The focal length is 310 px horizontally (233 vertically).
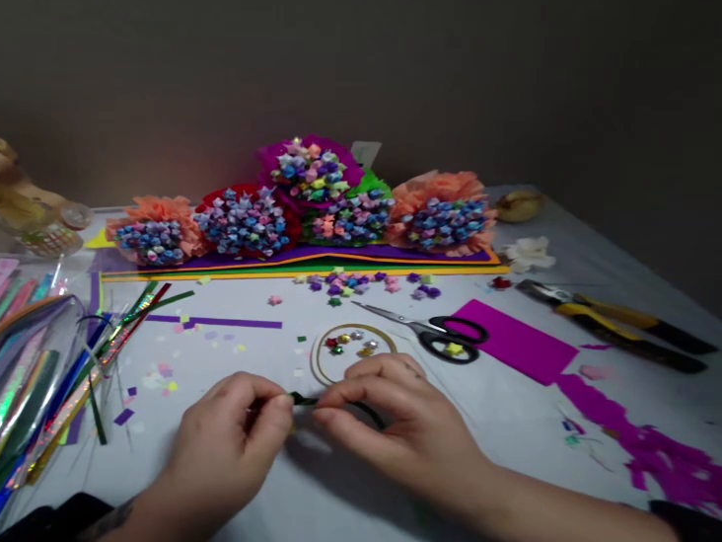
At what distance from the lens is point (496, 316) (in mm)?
383

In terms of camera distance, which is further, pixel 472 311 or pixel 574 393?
pixel 472 311

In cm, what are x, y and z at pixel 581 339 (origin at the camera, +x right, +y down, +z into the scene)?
(20.5, 9.4, 38.2)

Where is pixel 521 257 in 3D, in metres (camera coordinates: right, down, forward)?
(0.174, -0.017, 0.443)

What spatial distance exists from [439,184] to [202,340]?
0.342 m

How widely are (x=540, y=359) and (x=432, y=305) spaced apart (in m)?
0.112

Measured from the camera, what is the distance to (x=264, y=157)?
13.70 inches

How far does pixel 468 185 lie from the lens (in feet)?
1.357

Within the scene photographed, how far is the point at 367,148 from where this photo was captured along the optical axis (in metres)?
0.481

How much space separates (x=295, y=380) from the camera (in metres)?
0.275

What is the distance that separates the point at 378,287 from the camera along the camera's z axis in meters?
0.382

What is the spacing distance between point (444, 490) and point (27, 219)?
20.17 inches

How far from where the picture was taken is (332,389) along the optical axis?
0.648 feet

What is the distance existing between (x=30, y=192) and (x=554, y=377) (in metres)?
0.562

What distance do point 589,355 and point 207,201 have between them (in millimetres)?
437

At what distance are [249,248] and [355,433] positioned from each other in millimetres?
276

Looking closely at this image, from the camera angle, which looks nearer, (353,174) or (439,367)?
(439,367)

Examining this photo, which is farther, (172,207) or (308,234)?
(308,234)

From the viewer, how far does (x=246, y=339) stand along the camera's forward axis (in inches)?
11.55

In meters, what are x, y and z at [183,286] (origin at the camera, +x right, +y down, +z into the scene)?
(-0.211, 0.022, 0.329)

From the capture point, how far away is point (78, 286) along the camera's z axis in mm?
282
